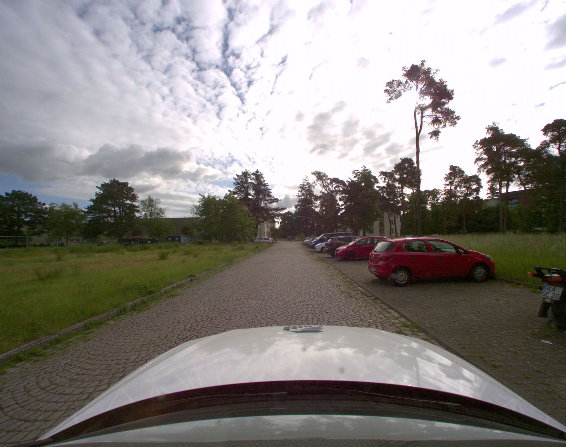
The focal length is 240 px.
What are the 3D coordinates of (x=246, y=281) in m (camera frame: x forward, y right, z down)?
(8.43, -1.24, 2.00)

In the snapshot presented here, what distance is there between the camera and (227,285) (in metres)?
7.90

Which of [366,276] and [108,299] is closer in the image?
[108,299]

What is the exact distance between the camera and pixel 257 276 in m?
9.64

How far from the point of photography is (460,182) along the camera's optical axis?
66.9 m

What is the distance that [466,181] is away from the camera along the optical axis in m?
62.7

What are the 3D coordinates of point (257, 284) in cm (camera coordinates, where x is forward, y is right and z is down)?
(770, -78, 194)

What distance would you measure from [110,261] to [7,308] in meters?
14.7

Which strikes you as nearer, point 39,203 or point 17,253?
point 17,253

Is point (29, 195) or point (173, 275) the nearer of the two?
point (173, 275)

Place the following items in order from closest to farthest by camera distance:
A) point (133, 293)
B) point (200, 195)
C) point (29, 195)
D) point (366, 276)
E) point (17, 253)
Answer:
point (133, 293)
point (366, 276)
point (17, 253)
point (200, 195)
point (29, 195)

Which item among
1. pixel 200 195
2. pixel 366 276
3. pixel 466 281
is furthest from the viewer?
pixel 200 195

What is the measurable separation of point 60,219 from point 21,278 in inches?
3209

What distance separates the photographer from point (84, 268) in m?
13.5

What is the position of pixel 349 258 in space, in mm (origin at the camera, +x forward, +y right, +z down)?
(14682, 4217, 2185)

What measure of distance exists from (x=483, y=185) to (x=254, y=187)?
203 feet

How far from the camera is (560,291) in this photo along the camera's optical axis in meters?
3.20

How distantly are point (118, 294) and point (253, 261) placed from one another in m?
9.28

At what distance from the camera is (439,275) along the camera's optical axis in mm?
7097

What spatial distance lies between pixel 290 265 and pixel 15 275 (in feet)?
40.3

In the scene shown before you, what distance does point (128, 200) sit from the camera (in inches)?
3023

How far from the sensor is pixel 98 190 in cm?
7179

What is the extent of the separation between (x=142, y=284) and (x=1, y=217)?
99.6 metres
